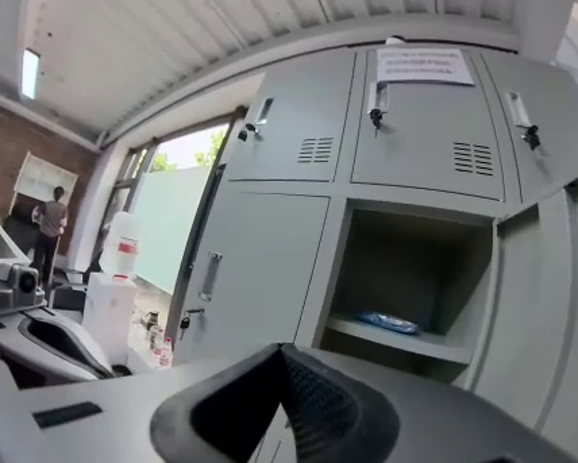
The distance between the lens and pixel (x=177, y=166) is 206 centimeters.
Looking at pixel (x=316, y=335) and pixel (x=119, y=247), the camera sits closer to pixel (x=316, y=335).
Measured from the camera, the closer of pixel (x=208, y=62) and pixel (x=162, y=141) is pixel (x=208, y=62).
